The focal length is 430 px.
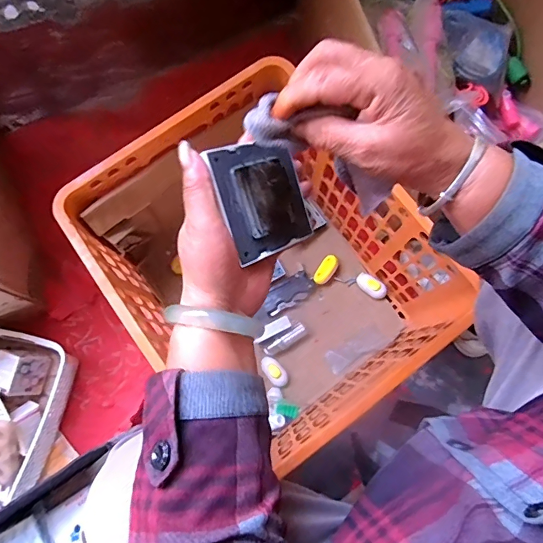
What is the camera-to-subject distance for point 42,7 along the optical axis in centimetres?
71.0

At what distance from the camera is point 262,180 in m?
0.314

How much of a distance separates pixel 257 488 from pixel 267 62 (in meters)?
0.555

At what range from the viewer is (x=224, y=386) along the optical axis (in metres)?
0.286

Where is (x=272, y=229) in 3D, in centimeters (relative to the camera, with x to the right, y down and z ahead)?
(0.1, -3.3, 33.0)

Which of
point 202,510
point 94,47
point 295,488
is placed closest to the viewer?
point 202,510

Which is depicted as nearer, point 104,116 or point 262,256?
point 262,256

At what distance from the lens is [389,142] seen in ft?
0.857

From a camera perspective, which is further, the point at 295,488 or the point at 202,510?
the point at 295,488

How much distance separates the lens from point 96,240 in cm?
63.2

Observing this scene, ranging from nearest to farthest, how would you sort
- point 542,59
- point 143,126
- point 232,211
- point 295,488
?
point 232,211 < point 295,488 < point 542,59 < point 143,126

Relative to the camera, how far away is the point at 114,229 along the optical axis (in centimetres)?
65.3

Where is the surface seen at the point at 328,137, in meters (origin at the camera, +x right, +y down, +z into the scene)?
(0.037, -0.087, 0.277)

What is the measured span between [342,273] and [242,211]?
0.533 metres

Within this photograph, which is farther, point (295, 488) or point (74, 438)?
point (74, 438)

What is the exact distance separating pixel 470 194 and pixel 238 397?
0.205 meters

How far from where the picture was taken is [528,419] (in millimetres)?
290

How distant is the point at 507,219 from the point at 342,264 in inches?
21.59

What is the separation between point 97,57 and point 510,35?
774mm

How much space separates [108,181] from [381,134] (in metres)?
0.455

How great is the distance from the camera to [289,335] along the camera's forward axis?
0.779 m

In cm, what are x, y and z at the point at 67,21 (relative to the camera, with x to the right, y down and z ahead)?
(-35.7, -43.7, 74.6)

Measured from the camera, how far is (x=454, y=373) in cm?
80.5
